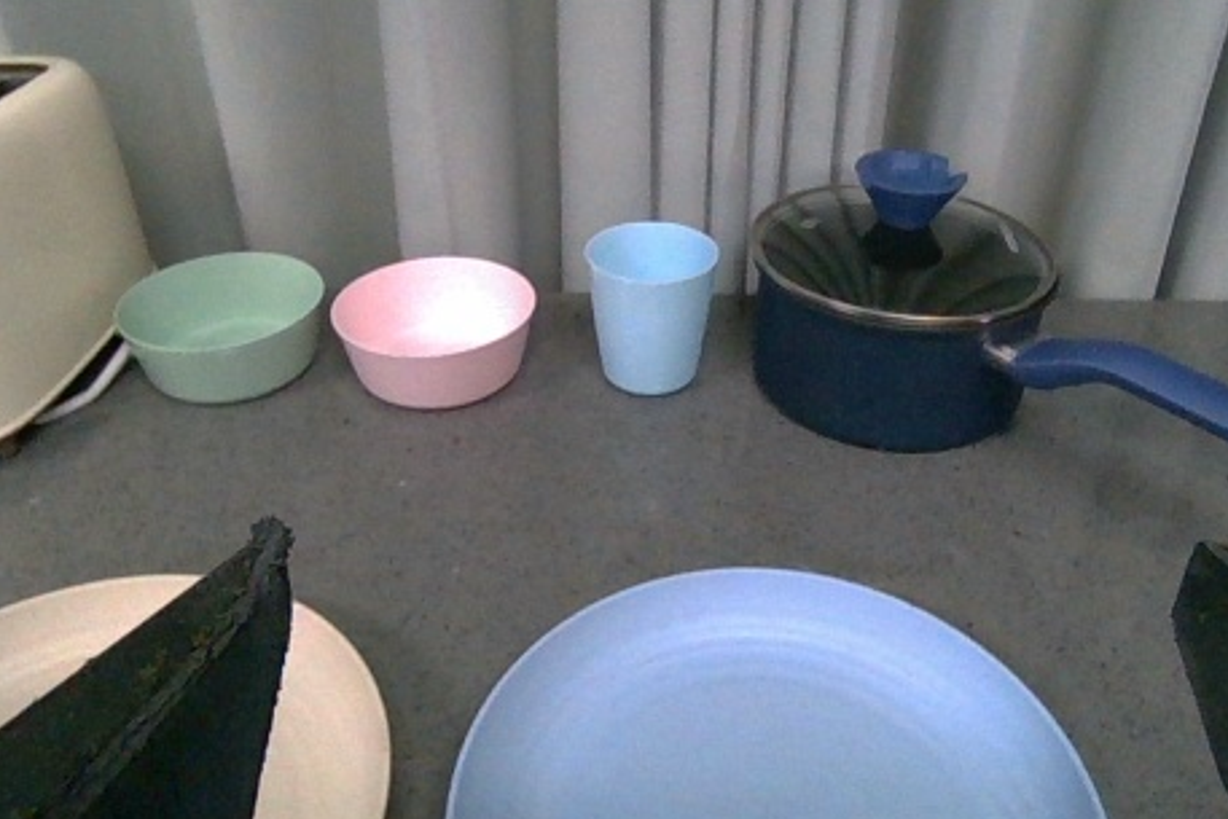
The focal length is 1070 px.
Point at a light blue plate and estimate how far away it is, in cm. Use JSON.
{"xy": [785, 777], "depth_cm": 39.3}
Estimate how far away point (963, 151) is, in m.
0.69
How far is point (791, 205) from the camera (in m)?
0.64
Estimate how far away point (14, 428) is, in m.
0.55
